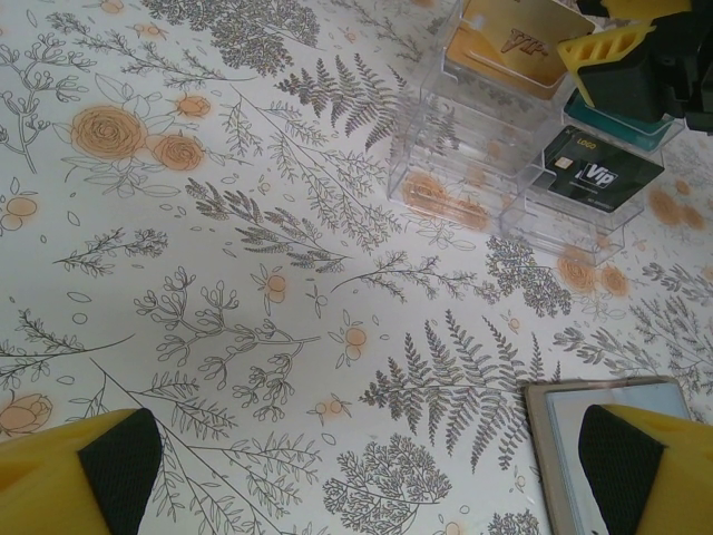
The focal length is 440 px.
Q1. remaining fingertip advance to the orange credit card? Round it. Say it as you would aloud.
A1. twenty-six centimetres

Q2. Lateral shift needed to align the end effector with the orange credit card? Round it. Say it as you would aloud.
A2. ten centimetres right

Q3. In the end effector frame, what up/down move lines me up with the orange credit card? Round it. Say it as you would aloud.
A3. eight centimetres up

